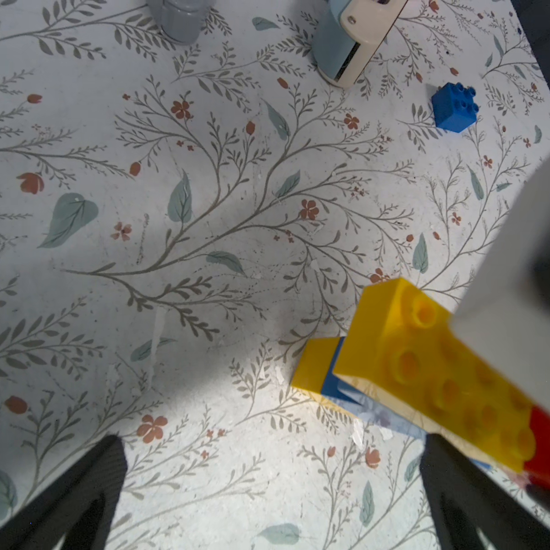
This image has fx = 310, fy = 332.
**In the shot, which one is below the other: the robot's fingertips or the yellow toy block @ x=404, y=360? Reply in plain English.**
The robot's fingertips appear below the yellow toy block @ x=404, y=360 in the shot.

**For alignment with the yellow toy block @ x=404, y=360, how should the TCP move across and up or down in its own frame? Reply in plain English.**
To line the gripper up with the yellow toy block @ x=404, y=360 in its own frame, it should move 39 mm to the right and 26 mm up.

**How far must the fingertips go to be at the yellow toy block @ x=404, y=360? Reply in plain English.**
The gap from the gripper tips to the yellow toy block @ x=404, y=360 is around 48 mm.

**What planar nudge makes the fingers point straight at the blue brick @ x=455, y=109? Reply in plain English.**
The lateral and vertical move bringing the gripper in line with the blue brick @ x=455, y=109 is 171 mm to the right and 87 mm up.

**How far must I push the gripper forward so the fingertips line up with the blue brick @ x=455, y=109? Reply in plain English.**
The gripper's remaining advance to be level with the blue brick @ x=455, y=109 is 255 mm.

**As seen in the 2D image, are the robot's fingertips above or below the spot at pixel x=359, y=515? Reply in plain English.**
The robot's fingertips appear above the spot at pixel x=359, y=515 in the 2D image.

